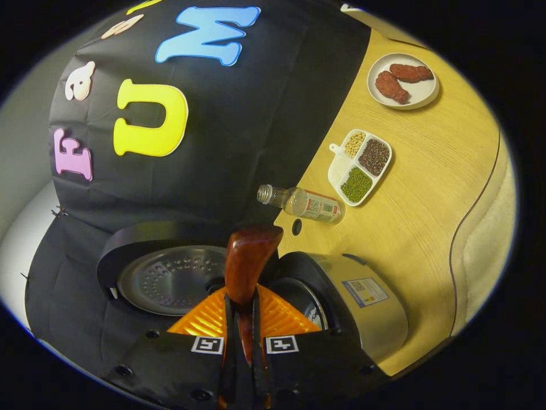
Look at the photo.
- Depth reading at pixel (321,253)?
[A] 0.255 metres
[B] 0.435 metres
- [B] 0.435 metres
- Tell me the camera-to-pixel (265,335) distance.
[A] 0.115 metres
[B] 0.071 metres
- [B] 0.071 metres
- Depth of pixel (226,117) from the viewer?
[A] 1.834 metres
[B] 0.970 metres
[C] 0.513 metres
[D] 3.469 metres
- [C] 0.513 metres
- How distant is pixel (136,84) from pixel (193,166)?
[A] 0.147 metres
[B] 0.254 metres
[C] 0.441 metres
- [C] 0.441 metres
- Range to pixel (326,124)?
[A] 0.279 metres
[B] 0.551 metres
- [B] 0.551 metres
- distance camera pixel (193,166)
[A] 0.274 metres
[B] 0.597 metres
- [B] 0.597 metres
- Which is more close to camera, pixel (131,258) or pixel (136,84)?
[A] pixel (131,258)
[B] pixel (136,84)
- [A] pixel (131,258)
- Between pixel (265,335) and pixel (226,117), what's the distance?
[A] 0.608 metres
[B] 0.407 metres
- [A] 0.608 metres
